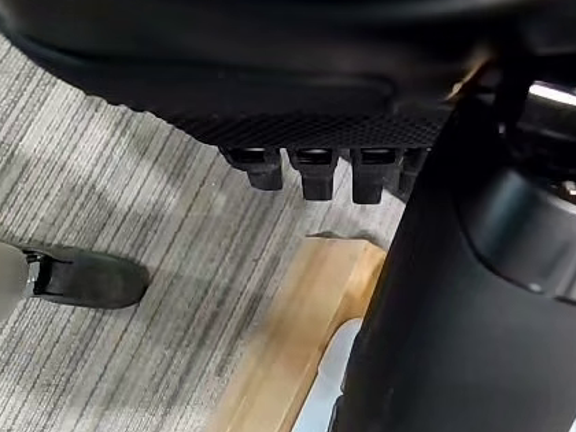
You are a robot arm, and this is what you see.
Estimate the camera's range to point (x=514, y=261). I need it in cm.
5.7 centimeters
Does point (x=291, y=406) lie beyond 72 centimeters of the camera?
No
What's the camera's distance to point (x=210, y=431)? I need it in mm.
546 millimeters
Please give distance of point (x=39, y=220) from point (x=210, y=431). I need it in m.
0.329 meters
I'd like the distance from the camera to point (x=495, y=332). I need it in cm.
6.2 centimeters
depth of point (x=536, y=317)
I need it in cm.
5.9 centimeters
